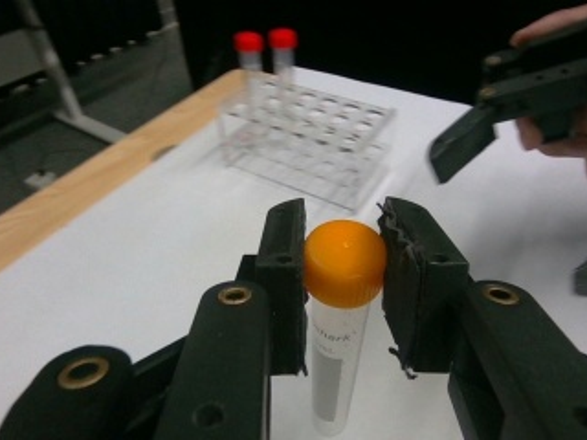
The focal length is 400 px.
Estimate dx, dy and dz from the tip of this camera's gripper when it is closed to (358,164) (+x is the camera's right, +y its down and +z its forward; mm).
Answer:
(43, -55, 226)

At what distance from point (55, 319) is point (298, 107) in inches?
10.71

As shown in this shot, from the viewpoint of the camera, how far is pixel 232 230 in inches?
14.30

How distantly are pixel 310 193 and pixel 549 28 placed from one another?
9.10 inches

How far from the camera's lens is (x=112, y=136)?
1.582m

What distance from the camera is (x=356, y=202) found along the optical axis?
36.7 centimetres

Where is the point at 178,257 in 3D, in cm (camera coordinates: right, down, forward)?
(-9.7, 3.2, 34.1)

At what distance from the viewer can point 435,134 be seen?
46.4 cm

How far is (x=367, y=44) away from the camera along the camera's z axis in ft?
3.496

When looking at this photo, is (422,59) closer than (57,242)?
No

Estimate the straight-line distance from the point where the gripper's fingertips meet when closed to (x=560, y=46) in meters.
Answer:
0.172

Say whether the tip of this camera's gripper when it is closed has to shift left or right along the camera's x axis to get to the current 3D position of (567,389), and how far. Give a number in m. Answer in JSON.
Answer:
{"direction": "right", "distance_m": 0.022}

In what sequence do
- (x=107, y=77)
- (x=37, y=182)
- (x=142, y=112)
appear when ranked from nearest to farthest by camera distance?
(x=37, y=182)
(x=142, y=112)
(x=107, y=77)

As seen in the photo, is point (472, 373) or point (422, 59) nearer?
point (472, 373)

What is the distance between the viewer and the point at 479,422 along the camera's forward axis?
0.214 feet

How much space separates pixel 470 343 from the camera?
2.71 inches

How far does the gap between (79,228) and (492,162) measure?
1.379 feet

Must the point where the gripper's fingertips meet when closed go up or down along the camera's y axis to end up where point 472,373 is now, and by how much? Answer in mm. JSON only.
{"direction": "down", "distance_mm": 20}

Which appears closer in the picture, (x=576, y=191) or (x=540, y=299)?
(x=540, y=299)

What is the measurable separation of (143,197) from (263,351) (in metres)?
0.373

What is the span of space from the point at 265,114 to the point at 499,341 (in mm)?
346

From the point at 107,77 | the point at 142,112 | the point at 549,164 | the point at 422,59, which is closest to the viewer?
the point at 549,164

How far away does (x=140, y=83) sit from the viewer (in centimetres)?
197.9

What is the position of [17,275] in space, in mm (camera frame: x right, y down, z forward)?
(-227, 46, 333)

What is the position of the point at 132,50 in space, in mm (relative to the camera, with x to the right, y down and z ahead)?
(-911, -966, 2287)

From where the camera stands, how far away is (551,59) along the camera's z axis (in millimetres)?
197

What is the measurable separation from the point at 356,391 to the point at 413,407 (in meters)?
0.036
